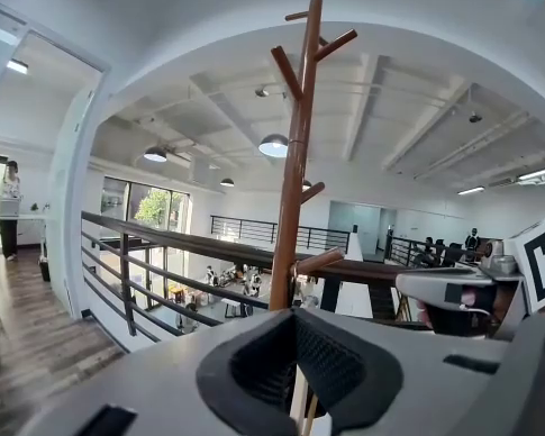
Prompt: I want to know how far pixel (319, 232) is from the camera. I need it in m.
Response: ~5.96 meters.

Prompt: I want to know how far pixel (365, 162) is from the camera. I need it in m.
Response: ~5.28 meters.

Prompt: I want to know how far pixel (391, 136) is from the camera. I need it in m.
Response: ~3.63 meters.

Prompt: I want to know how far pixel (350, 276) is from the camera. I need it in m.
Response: ~0.56 meters.

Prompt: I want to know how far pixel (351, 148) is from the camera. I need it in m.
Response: ~4.66 meters.

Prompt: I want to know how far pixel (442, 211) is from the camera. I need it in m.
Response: ~4.34 meters.

